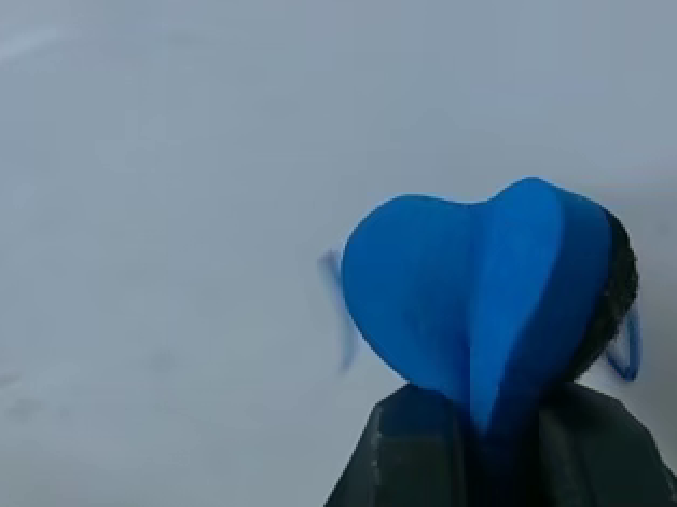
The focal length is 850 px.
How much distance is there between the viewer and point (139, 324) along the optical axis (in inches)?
6.35

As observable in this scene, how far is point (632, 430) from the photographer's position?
76 millimetres

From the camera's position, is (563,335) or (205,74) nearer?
(563,335)

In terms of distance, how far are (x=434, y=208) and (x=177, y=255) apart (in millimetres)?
67

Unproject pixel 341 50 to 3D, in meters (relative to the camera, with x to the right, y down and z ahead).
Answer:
(0.001, -0.028, 0.120)

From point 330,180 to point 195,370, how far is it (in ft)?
0.173

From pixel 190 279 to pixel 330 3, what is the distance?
0.057m

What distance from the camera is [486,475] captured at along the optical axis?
0.081 meters

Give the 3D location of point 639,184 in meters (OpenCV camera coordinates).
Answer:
(0.041, -0.009, 0.115)

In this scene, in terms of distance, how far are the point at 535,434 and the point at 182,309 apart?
0.088 metres

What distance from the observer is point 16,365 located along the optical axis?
18.0cm

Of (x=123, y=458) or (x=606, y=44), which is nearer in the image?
(x=606, y=44)

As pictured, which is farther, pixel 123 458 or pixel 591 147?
pixel 123 458

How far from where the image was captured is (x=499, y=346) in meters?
0.083

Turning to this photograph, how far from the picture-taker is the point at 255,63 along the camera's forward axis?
0.411 feet

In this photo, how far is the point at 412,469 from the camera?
0.237 ft

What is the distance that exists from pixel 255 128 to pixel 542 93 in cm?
4.3

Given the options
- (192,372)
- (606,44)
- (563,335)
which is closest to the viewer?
(563,335)

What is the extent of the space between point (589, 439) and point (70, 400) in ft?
0.434

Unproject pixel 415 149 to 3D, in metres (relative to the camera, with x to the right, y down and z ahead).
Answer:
(0.011, -0.015, 0.124)

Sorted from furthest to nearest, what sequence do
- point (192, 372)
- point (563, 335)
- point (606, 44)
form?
point (192, 372)
point (606, 44)
point (563, 335)

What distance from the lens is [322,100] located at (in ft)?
0.410

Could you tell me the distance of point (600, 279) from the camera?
0.082 m
